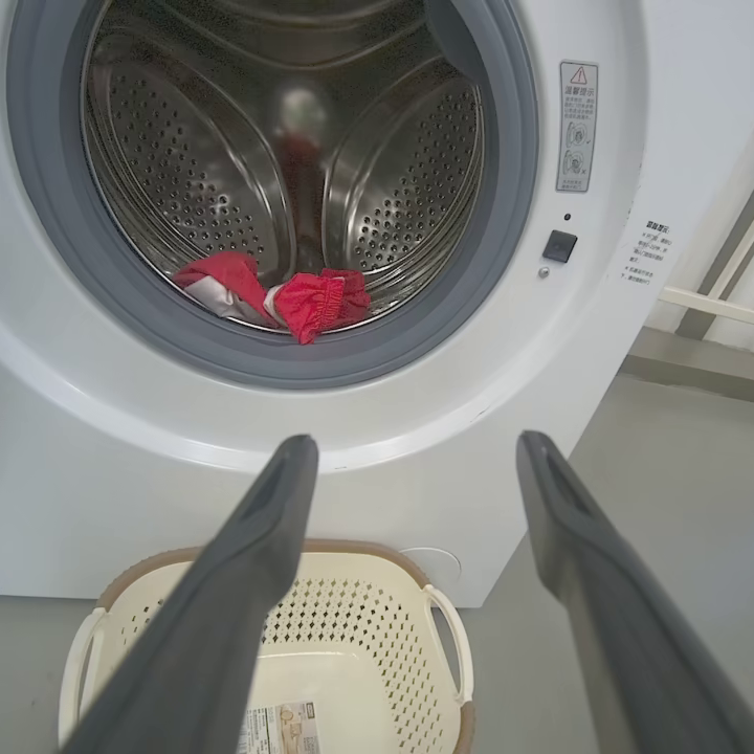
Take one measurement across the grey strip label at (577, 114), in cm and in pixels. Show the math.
Real span ≈ 8.0 cm
Opposite edges: (575, 192), (579, 63)
Span in the image = √((579 - 575)² + (192 - 63)²) = 129 px
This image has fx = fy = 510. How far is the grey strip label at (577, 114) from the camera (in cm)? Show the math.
Distance from the camera = focal length · real span / span in the image = 510 · 8.0 / 129 = 31.6 cm
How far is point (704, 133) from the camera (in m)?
0.33
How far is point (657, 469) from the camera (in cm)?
98.4
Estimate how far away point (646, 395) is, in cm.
123.0
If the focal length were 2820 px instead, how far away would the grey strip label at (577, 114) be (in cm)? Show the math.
Distance from the camera = focal length · real span / span in the image = 2820 · 8.0 / 129 = 174.9 cm
